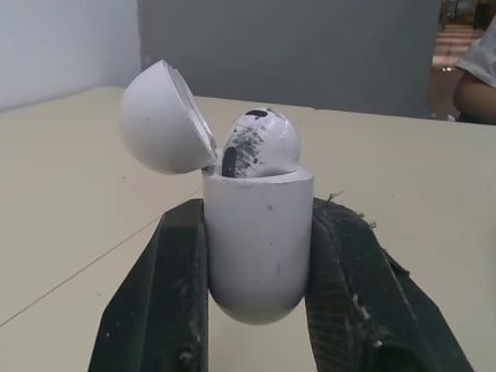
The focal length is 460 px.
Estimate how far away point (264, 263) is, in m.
0.075
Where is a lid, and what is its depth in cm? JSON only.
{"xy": [165, 130], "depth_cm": 7.6}
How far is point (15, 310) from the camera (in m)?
0.247
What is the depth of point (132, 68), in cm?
87.9
